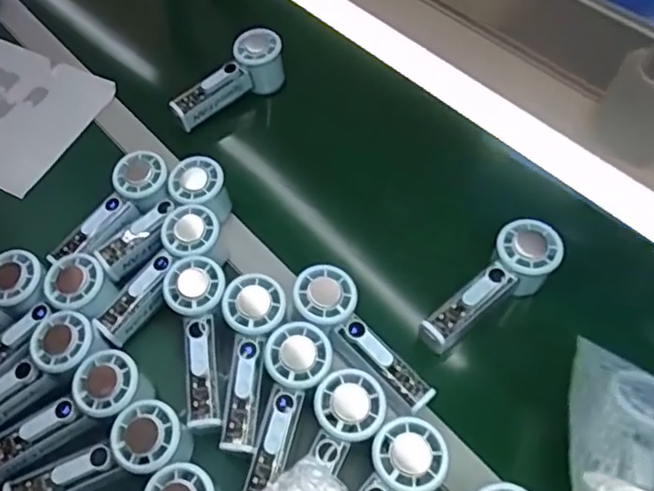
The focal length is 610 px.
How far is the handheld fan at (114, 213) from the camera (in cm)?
63.0
